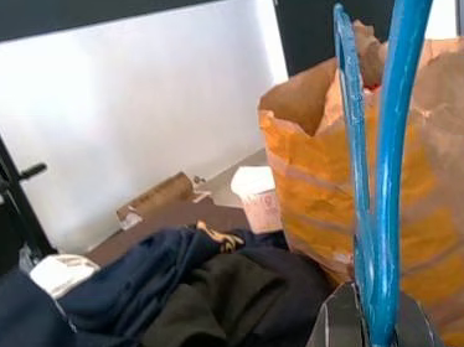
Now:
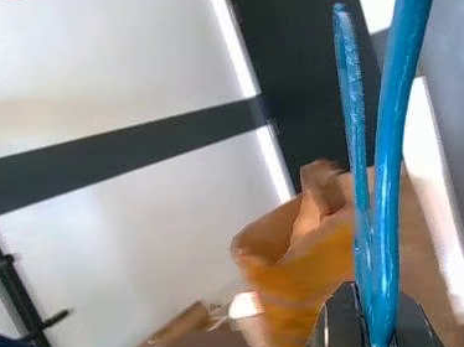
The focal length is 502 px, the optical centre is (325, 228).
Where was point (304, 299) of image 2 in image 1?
[341, 180]
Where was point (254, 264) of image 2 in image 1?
[286, 131]
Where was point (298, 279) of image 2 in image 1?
[337, 155]
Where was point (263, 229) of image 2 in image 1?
[291, 94]
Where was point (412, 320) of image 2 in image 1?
on the gripper
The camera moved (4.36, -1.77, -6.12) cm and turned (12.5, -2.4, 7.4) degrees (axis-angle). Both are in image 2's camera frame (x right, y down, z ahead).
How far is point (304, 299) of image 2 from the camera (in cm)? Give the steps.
Match in image 1: (341, 180)
Lens distortion: small
Corrected for the turn = (341, 180) rotated by (-12.5, 2.4, -7.4) degrees = (363, 287)
Disparity in x = 363 − 304 = 59 px
Pixels from centre = 363 − 325 = 38 px
Depth = (focal length × move right − pixels from centre × move ahead) / disparity = (502 × 4.36 − 38 × (-6.12)) / 59 = (2188.72 − (-232.56)) / 59 = 2421.28 / 59 = 41.0 cm
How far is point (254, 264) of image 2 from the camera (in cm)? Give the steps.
Match in image 1: (286, 131)
Lens distortion: small
Corrected for the turn = (286, 131) rotated by (-12.5, 2.4, -7.4) degrees = (303, 246)
Disparity in x = 303 − 254 = 49 px
Pixels from centre = 303 − 325 = -22 px
Depth = (focal length × move right − pixels from centre × move ahead) / disparity = (502 × 4.36 − (-22) × (-6.12)) / 49 = (2188.72 − 134.64) / 49 = 2054.08 / 49 = 41.9 cm
